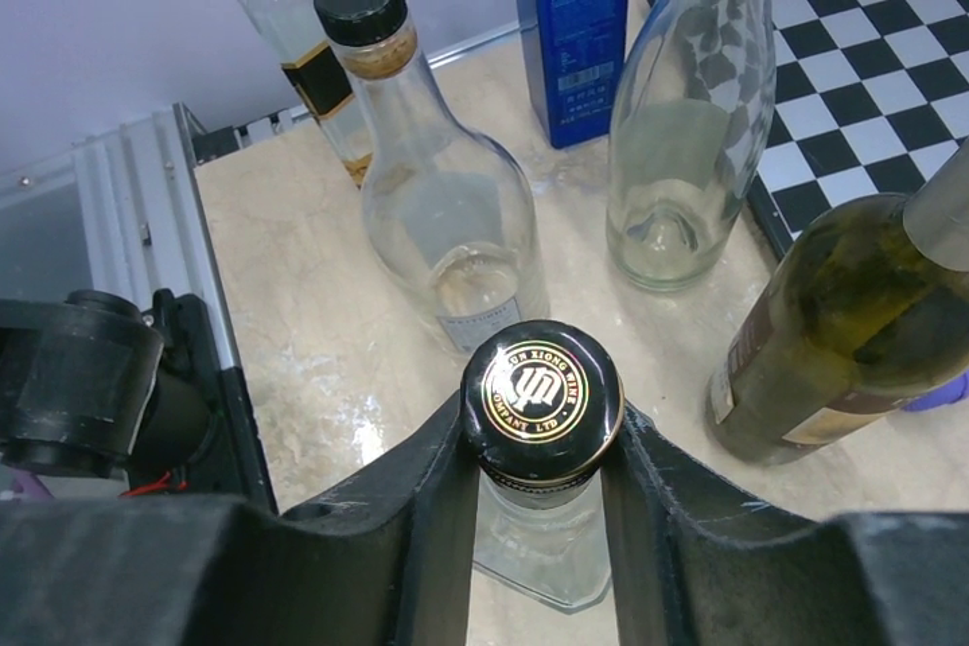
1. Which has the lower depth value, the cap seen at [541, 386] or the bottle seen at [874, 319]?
cap
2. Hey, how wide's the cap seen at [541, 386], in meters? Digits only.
0.032
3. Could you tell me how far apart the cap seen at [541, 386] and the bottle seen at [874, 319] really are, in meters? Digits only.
0.135
